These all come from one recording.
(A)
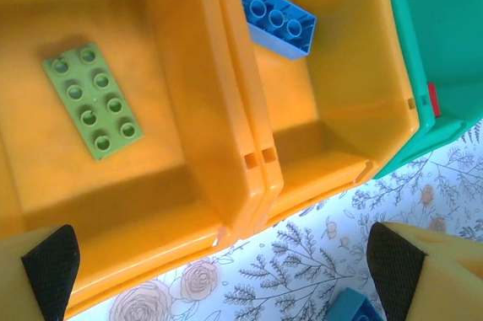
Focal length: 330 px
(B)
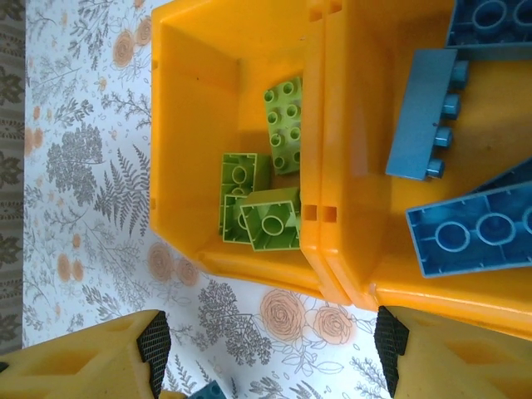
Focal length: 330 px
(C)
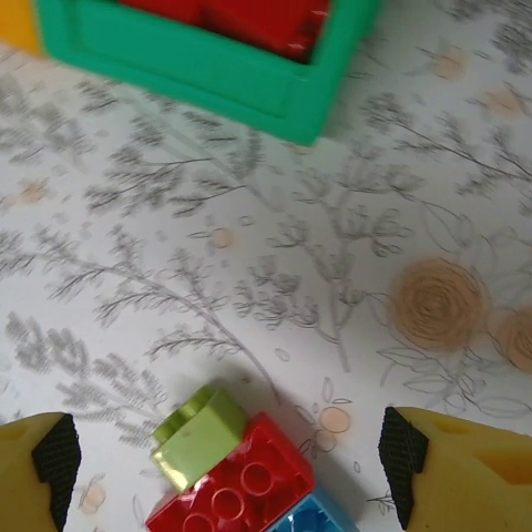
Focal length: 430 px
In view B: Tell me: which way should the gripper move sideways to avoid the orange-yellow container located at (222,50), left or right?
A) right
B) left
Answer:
A) right
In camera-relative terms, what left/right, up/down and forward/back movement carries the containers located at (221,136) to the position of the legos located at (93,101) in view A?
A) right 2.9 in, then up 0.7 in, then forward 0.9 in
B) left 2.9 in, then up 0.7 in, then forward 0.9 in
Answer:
B) left 2.9 in, then up 0.7 in, then forward 0.9 in
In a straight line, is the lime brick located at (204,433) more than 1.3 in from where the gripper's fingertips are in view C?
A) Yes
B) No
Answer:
A) Yes
